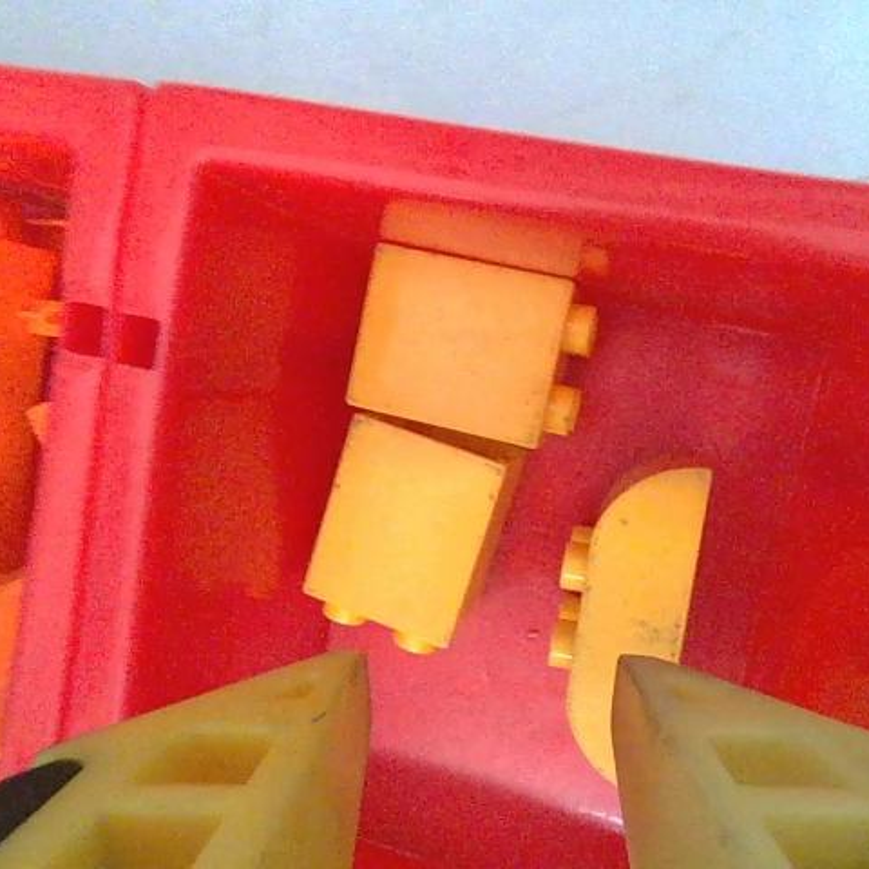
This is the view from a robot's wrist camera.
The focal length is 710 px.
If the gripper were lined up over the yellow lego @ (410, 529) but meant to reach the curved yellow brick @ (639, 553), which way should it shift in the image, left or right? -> right
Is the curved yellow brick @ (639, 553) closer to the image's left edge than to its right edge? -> no
